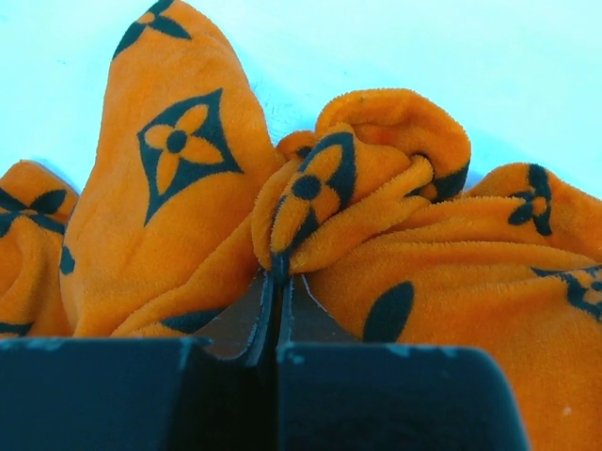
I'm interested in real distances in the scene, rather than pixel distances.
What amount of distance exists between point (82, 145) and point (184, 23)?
9.9 cm

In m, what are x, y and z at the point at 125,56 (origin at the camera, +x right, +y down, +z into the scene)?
(-0.092, -0.092, 0.195)

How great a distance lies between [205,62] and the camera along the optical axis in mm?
185

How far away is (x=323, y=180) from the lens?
135 mm

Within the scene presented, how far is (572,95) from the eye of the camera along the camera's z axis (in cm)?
27.0

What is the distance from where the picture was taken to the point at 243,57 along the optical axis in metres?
0.24

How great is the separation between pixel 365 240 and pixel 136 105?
132mm

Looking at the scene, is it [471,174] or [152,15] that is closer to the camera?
[152,15]

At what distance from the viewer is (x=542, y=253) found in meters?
0.16

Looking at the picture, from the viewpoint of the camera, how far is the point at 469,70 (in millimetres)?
259

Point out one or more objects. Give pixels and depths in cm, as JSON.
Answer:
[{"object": "pillowcase", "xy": [310, 188], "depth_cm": 13.2}]

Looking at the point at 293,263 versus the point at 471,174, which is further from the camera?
the point at 471,174

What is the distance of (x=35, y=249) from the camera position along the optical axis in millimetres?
197

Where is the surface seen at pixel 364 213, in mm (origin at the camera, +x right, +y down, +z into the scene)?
(25, -6, 142)

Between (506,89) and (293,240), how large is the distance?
8.94 inches

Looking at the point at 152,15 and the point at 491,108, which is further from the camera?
the point at 491,108

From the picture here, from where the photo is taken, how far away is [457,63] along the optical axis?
0.26 metres

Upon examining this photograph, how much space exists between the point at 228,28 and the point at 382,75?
4.18 inches
